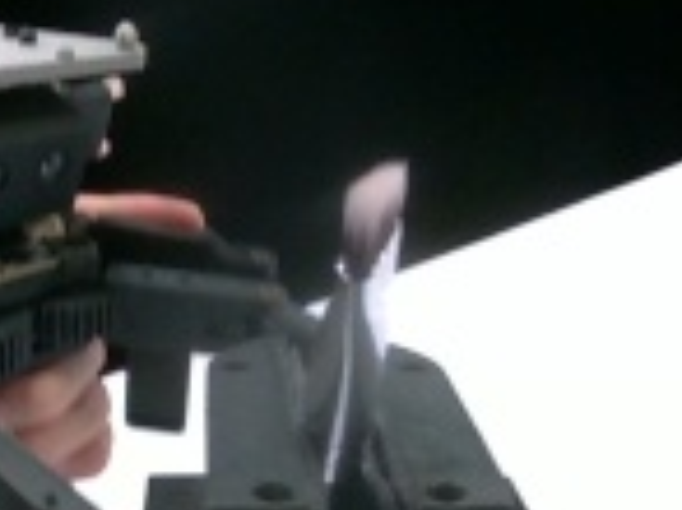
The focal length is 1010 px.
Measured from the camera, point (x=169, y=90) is 95.4 centimeters away.
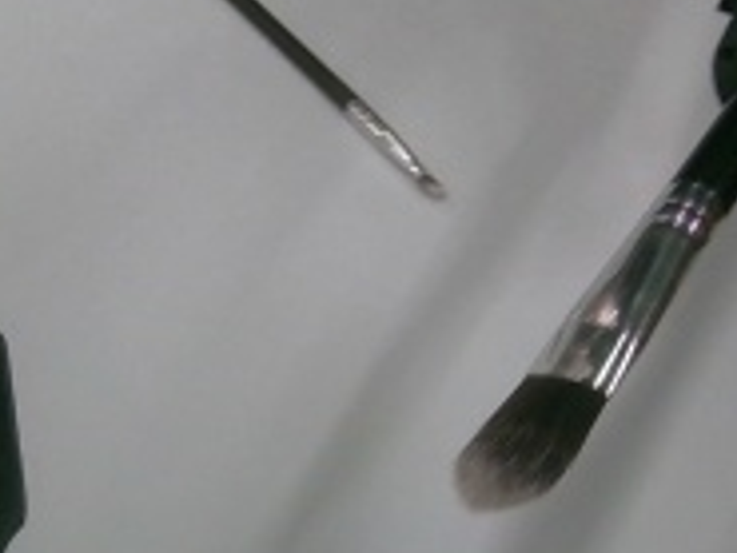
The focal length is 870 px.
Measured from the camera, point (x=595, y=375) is 13.7 centimeters away.
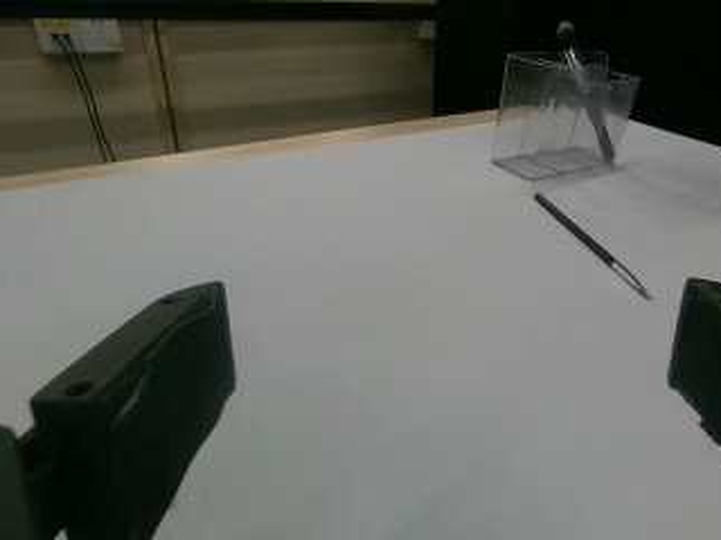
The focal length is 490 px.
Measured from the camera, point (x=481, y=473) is 18.8 centimeters away.
